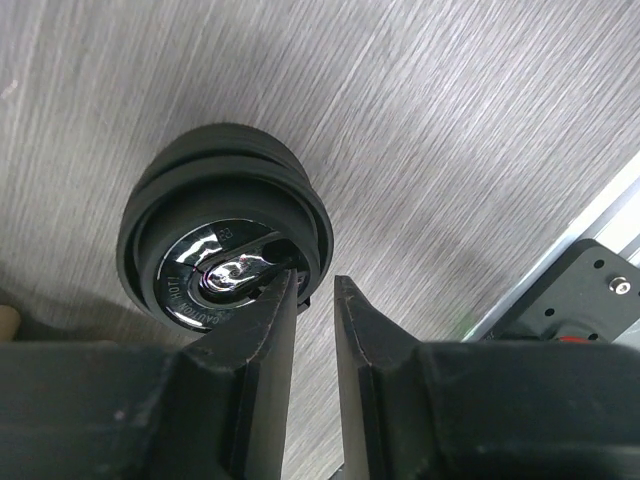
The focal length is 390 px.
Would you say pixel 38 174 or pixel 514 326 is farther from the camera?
pixel 514 326

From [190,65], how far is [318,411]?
243mm

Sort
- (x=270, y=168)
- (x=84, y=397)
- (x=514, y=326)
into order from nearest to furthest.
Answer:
(x=84, y=397) < (x=270, y=168) < (x=514, y=326)

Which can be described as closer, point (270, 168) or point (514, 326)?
point (270, 168)

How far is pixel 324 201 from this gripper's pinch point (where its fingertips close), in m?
0.079

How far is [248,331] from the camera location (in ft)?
0.293

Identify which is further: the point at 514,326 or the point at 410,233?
the point at 514,326

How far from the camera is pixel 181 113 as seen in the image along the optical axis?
0.195 metres

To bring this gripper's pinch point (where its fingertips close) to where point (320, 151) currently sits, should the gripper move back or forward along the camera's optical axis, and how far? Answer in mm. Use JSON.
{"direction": "forward", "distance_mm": 56}

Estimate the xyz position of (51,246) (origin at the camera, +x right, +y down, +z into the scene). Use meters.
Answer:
(-0.157, 0.004, 0.225)

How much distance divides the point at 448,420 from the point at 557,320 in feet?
0.850

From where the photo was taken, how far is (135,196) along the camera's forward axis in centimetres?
14.5

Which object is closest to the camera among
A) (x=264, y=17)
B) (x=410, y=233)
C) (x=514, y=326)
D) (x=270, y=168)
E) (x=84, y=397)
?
(x=84, y=397)

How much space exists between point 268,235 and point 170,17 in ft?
0.384

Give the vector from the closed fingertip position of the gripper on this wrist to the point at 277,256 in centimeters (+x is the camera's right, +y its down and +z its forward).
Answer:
(-1.4, -1.1, 0.2)

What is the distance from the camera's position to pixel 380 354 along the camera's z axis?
0.075m

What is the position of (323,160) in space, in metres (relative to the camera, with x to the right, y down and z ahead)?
(0.001, -0.042, 0.207)

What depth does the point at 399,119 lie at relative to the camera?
19.9cm

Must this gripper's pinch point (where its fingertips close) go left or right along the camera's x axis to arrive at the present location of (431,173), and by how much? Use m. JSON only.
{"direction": "right", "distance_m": 0.062}

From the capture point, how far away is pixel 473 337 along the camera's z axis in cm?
26.2

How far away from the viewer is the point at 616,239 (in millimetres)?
233

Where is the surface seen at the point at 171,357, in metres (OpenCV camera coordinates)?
(-0.014, 0.011, 0.036)

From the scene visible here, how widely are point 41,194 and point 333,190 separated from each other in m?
0.159

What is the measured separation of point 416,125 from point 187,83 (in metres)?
0.116

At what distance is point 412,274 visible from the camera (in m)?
0.240

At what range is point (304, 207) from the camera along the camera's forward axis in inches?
5.95

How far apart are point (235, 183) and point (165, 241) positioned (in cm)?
3.2
